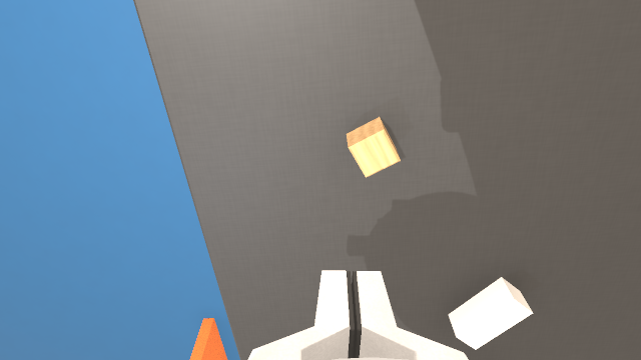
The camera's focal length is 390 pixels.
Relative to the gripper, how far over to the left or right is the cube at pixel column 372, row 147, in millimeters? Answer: Compared with the fingertips, the cube at pixel column 372, row 147 sits off to the side by 20 mm to the right.
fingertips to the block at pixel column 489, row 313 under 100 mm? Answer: no
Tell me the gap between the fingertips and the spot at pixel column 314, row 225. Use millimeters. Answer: The spot at pixel column 314, row 225 lies roughly 167 mm from the fingertips.
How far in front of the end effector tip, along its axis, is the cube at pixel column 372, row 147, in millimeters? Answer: The fingertips would draw level with the cube at pixel column 372, row 147 after a forward move of 122 mm.
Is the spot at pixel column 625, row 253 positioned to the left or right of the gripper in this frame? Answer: With the gripper as reference, the spot at pixel column 625, row 253 sits to the right.
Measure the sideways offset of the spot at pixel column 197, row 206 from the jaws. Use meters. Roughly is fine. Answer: In the left-right direction, the spot at pixel column 197, row 206 is displaced from the claw by 0.10 m to the left.
